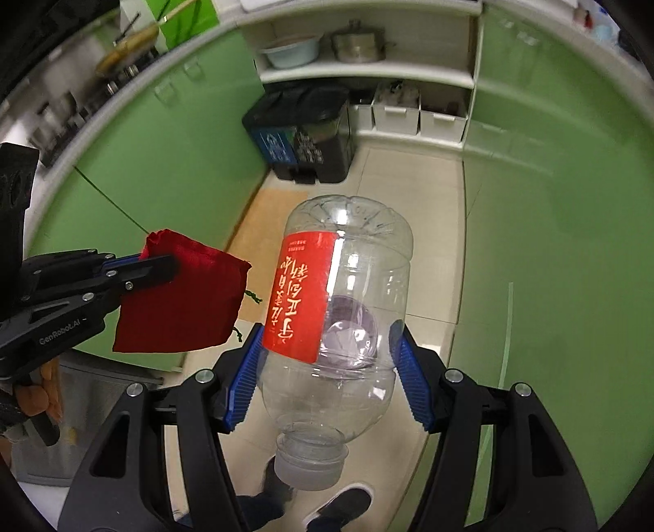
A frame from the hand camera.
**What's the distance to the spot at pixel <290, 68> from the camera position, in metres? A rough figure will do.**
0.88

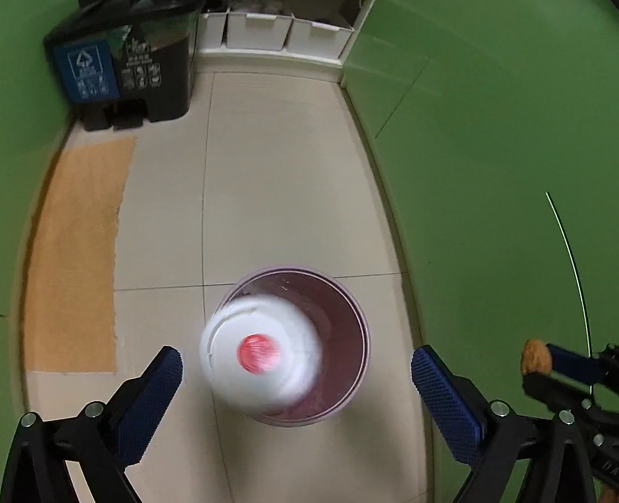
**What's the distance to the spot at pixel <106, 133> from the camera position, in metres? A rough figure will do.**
0.59

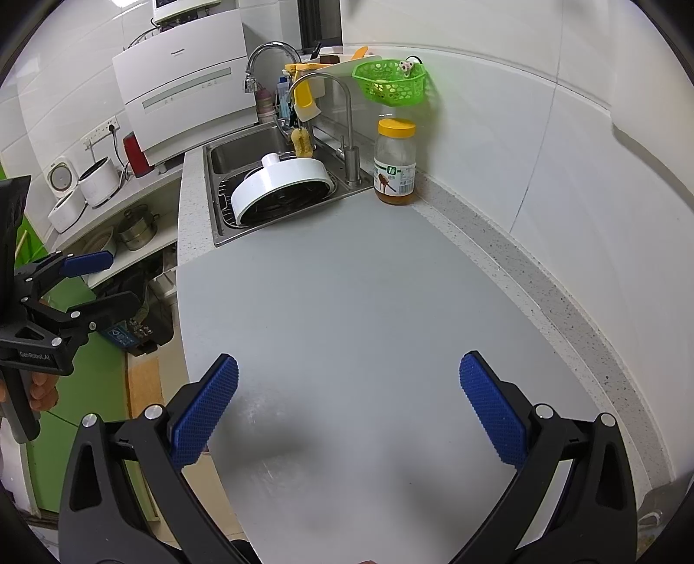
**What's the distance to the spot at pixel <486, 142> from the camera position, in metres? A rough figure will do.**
0.35

